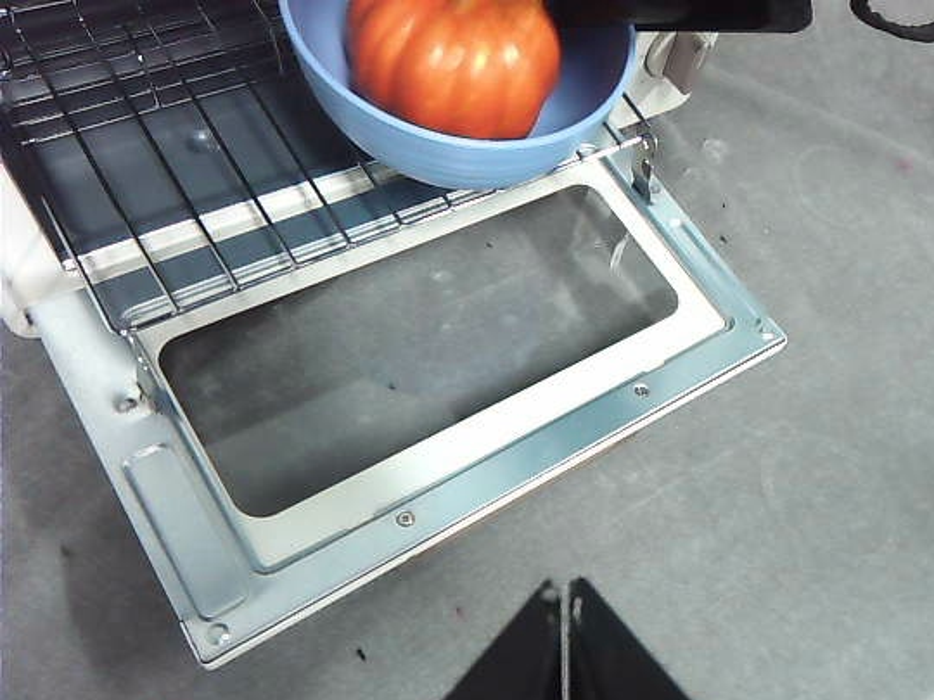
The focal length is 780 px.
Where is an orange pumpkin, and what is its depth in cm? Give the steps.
Location: (462, 68)
Opposite edges: (351, 69), (557, 69)
Span in the image = 557 - 351 = 206 px
Real span: about 7.8 cm
Distance from the camera = focal length * real span / span in the image = 780 * 7.8 / 206 = 29.5 cm
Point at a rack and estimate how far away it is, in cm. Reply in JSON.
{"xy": [175, 156], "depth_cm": 33.9}
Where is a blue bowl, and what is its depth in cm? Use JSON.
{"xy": [597, 56], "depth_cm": 32.7}
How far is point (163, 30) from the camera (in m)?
0.36
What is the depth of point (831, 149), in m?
0.53
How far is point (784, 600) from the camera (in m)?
0.38
